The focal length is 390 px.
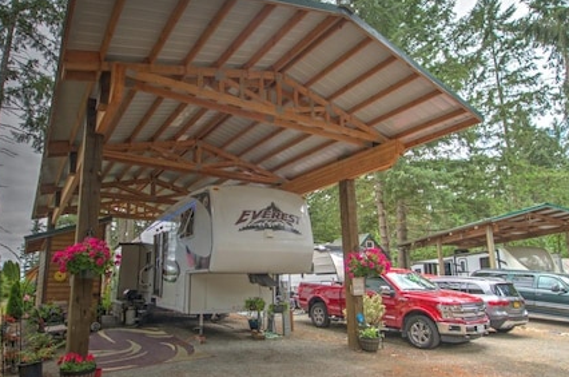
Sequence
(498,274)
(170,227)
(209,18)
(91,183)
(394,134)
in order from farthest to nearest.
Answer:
(498,274) → (170,227) → (394,134) → (91,183) → (209,18)

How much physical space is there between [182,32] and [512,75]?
74.2ft

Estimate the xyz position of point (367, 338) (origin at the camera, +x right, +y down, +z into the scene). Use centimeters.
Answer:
(155, 282, 736)

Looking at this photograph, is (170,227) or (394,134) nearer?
(394,134)

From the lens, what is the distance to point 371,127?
749 centimetres

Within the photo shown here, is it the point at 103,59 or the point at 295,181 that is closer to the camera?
the point at 103,59

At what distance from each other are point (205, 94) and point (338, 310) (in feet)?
23.3

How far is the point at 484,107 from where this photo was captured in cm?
2204

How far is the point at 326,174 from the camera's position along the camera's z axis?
339 inches

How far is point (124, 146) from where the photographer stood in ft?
26.6

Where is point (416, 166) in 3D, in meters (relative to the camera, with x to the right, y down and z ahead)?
(5.34, -0.89, 16.33)

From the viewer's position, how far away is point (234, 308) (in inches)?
335

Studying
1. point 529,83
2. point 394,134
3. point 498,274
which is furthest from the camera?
point 529,83

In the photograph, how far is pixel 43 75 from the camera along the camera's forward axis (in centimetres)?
1275

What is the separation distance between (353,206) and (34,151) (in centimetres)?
1187

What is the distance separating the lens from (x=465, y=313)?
794cm

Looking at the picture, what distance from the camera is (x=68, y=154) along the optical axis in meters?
7.96

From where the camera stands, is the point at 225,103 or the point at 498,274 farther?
the point at 498,274

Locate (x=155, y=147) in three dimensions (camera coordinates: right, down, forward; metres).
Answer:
(-2.84, -0.89, 8.38)

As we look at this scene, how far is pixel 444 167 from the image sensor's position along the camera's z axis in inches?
648

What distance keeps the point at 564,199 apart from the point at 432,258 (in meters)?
7.85

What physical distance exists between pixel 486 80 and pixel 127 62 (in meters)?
22.7

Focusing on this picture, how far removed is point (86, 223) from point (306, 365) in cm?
405
